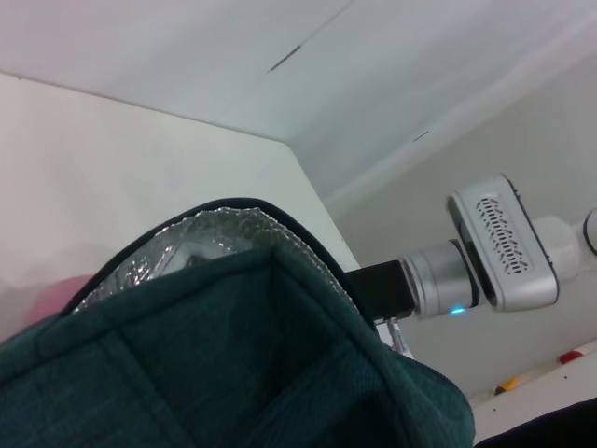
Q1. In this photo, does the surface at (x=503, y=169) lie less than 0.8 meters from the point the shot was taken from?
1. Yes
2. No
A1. 2. No

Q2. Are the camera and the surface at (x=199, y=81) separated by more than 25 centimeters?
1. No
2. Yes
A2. 2. Yes

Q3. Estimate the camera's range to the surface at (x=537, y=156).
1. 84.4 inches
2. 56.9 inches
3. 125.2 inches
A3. 2. 56.9 inches

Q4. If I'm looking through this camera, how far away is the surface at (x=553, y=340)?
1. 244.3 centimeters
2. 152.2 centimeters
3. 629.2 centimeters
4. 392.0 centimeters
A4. 2. 152.2 centimeters

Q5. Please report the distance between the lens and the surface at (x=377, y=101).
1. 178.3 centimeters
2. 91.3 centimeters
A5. 2. 91.3 centimeters

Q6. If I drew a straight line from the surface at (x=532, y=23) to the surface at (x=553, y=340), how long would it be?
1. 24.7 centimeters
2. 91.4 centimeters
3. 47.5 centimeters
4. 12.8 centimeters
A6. 2. 91.4 centimeters

